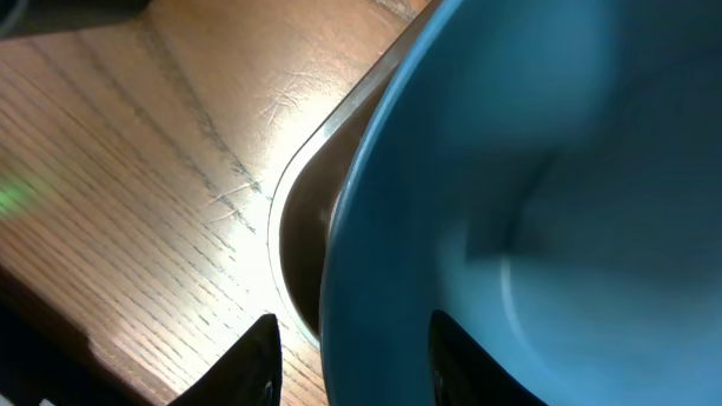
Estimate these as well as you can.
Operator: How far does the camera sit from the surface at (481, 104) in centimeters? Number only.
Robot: 8.9
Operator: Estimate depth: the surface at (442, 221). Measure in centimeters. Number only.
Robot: 9.9
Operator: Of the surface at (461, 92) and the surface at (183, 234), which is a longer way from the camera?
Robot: surface at (183, 234)
